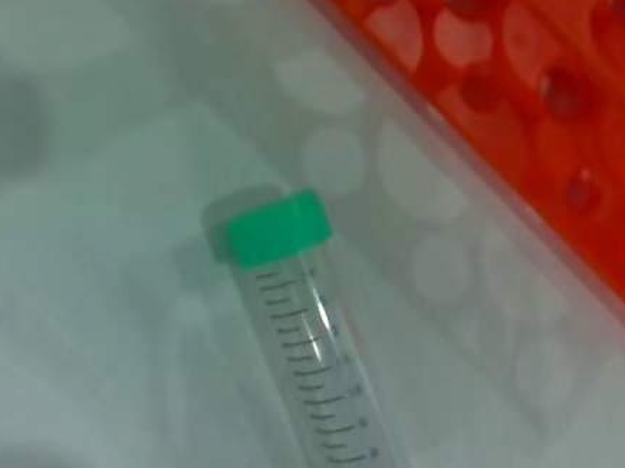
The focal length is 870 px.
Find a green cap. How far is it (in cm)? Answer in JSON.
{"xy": [276, 231], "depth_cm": 18.0}
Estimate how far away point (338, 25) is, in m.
0.216
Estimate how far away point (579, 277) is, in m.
0.226
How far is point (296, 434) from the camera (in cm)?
19.2
